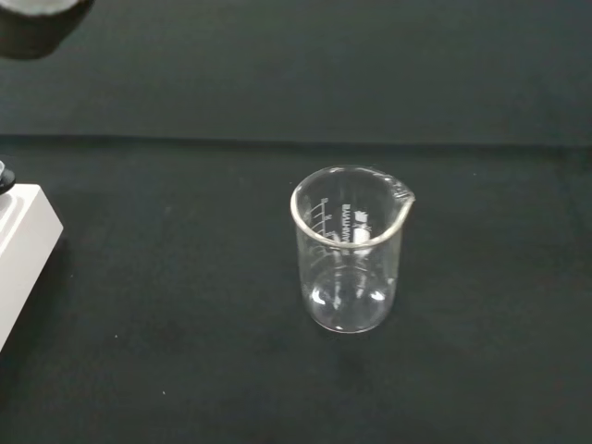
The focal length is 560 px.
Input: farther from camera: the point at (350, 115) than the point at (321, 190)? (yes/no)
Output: Yes.
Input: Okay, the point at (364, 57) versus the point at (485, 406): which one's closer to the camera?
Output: The point at (485, 406).
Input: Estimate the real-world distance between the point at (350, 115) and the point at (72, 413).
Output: 0.350 meters.
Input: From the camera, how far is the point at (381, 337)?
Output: 0.378 meters.
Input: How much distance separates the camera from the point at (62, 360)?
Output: 0.378 meters.
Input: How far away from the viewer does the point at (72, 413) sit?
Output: 0.353 meters.
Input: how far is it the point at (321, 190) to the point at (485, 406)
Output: 0.164 meters.
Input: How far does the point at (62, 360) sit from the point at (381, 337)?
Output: 0.212 meters.
